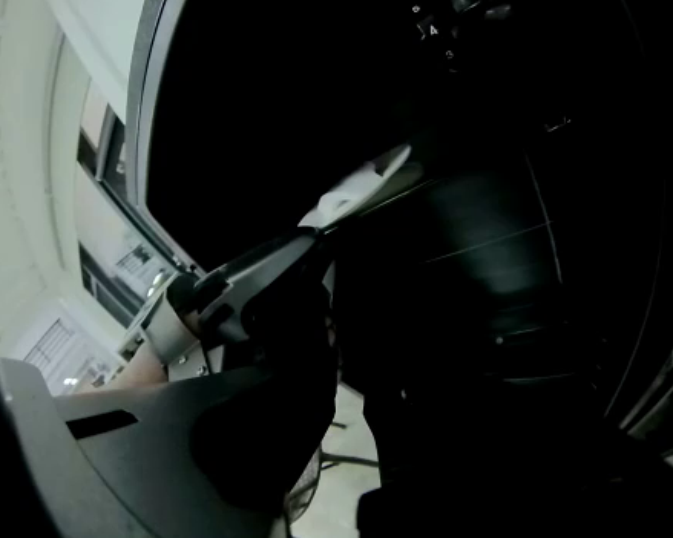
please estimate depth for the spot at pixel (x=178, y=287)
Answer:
15.4 centimeters
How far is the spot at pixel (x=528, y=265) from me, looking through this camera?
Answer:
35.1 centimeters
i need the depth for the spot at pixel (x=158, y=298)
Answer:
14.4 centimeters
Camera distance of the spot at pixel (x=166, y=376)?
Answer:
11.9 centimeters
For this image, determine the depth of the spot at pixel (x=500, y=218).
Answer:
31.2 centimeters
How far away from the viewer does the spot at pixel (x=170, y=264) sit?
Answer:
126.5 centimeters
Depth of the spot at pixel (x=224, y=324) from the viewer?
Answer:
14.9 centimeters
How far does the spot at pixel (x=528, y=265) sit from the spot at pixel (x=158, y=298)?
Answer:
51.8 centimeters
